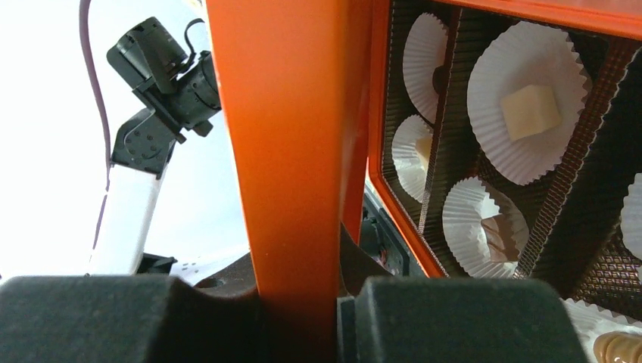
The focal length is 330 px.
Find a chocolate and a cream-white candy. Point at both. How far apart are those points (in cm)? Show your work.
Chocolate: at (496, 224), depth ≈ 23.3 cm
Cream-white candy: at (529, 106), depth ≈ 18.5 cm
Offset across the image ≈ 7.4 cm
Depth offset = 23.3 - 18.5 = 4.8 cm
Straight-line distance = sqrt(offset across the image^2 + depth offset^2) = sqrt(7.4^2 + 4.8^2) = 8.8 cm
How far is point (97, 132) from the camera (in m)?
0.679
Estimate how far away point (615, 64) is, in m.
0.114
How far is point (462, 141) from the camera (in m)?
0.242
